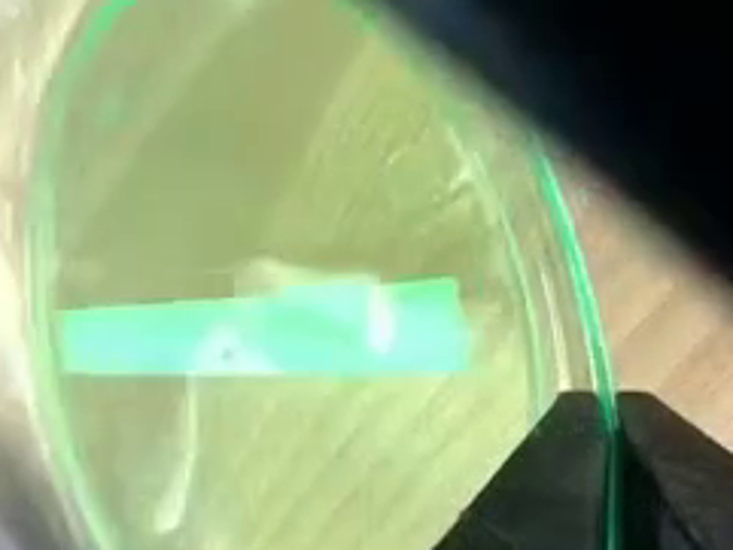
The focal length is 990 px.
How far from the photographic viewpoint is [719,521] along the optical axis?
0.235 feet

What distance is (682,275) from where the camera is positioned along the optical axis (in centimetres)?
18.7

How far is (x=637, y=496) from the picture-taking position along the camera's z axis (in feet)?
0.288

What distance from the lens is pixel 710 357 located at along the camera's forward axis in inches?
7.43

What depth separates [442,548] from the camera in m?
0.070

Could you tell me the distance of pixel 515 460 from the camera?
3.34 inches

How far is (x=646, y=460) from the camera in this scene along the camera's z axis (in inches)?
3.36

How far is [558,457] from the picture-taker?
84 millimetres
